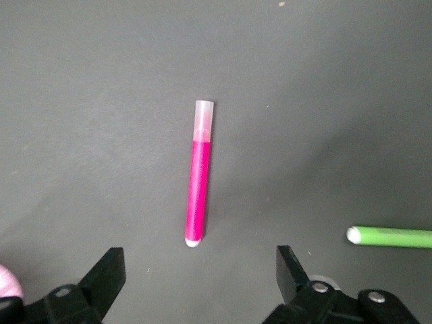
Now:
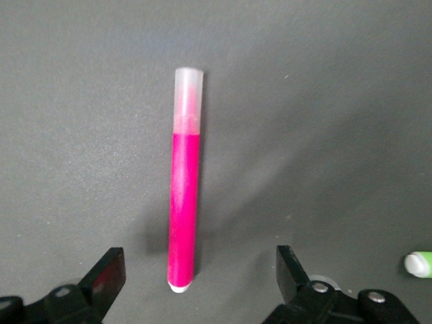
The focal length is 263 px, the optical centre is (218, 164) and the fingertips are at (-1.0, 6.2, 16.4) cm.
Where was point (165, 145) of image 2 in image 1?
[187, 148]
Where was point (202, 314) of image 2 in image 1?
[208, 265]
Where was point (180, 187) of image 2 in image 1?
[196, 176]
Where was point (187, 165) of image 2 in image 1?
[202, 161]
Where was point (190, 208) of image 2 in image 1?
[202, 190]
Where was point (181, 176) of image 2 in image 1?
[197, 168]
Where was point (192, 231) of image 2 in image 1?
[202, 205]
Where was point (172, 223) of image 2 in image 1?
[190, 198]
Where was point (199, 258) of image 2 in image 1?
[206, 224]
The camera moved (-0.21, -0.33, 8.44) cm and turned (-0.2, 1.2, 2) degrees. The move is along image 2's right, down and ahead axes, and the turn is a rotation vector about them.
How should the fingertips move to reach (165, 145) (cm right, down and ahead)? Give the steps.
In image 1: (187, 148)
Lens distortion: small
Corrected for the turn = (187, 148) rotated by (0.2, -1.2, -2) degrees = (181, 148)
Shift in x = 181 - 165 = 16 px
Pixels from centre = 181 - 218 = -37 px
Depth = (focal length * move right - pixels from centre * move ahead) / shift = (263 * (-0.21) - (-37) * 8.44) / 16 = (-55.23 - (-312.28)) / 16 = 257.05 / 16 = 16.1 cm
Right of the camera = (x - centre x) * depth / focal length = (165 - 218) * 16.1 / 263 = -3.2 cm
Down from the camera = (y - centre y) * depth / focal length = (145 - 164) * 16.1 / 263 = -1.2 cm
Offset = (right, down, depth) - fingertips = (-3.2, -1.2, 16.1) - (-1.0, 6.2, 16.4) = (-2.2, -7.4, -0.3) cm
Between the fingers? no
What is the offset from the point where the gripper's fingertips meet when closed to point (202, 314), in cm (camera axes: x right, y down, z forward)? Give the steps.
In image 1: (208, 265)
Lens distortion: small
Corrected for the turn = (208, 265) rotated by (0.2, -1.2, -2) degrees = (206, 264)
Shift in y = 264 - 314 = -50 px
Pixels from centre = 264 - 164 = 100 px
Depth = (focal length * move down - pixels from centre * move ahead) / shift = (263 * (-0.33) - 100 * 8.44) / (-50) = (-86.79 - 844) / (-50) = -930.79 / (-50) = 18.6 cm
Right of the camera = (x - centre x) * depth / focal length = (202 - 218) * 18.6 / 263 = -1.1 cm
Down from the camera = (y - centre y) * depth / focal length = (314 - 164) * 18.6 / 263 = 10.6 cm
Offset = (right, down, depth) - fingertips = (-1.1, 10.6, 18.6) - (-1.0, 6.2, 16.4) = (-0.1, 4.4, 2.2) cm
Between the fingers? no
